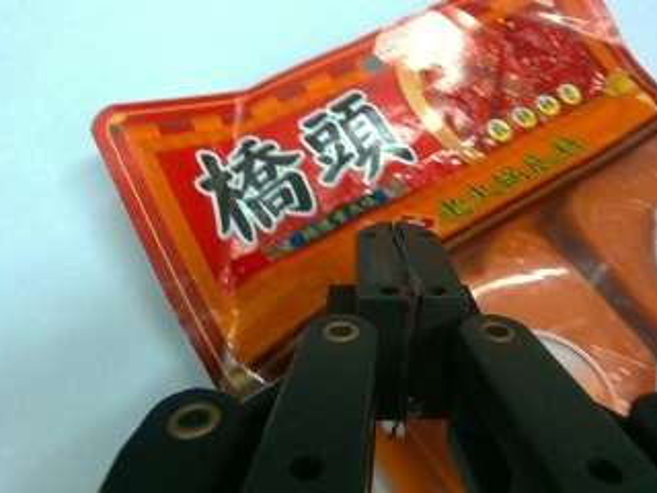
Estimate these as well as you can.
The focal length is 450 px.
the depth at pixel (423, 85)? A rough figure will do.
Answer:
147 millimeters.
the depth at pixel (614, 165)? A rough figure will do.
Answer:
146 millimeters.
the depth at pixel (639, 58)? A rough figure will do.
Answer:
182 millimeters.
